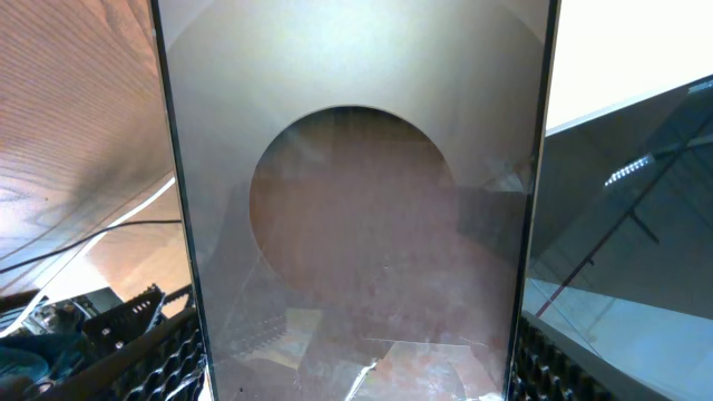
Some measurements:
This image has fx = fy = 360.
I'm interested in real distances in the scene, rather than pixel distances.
point-to-point distance the spot at (417, 211)–the spot at (433, 95)	2.6 cm
the spot at (453, 369) camera depth	9.2 cm
foreground pick, the spot at (507, 118) vs the spot at (140, 201)	the spot at (507, 118)
